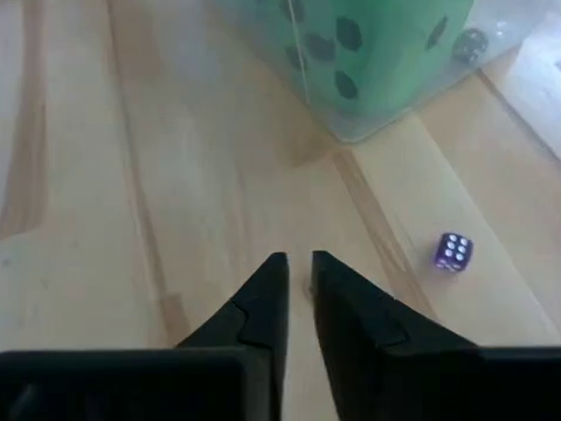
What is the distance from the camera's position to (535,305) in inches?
6.59

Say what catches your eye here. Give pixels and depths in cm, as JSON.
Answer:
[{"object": "tiny purple die", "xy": [454, 253], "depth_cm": 16.9}]

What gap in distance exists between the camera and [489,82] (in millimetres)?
223

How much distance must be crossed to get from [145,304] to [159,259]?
2.4cm

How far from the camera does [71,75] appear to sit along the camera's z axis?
266mm

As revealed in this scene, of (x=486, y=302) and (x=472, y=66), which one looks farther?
(x=472, y=66)

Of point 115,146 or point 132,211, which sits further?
point 115,146

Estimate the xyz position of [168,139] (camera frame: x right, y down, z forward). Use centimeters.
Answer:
(-6.8, -4.3, 23.0)

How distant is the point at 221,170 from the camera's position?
21.6cm

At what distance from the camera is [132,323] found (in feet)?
0.598

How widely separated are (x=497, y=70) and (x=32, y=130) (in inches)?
11.65

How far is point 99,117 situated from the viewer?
0.802 ft

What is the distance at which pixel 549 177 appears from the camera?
7.59 inches

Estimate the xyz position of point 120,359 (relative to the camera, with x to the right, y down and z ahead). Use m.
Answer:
(-0.015, 0.014, 0.034)

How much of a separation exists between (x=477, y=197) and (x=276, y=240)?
103mm

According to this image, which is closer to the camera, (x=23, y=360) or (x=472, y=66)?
(x=23, y=360)

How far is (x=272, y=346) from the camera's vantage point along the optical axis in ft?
0.196

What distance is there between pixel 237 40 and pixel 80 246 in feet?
0.554
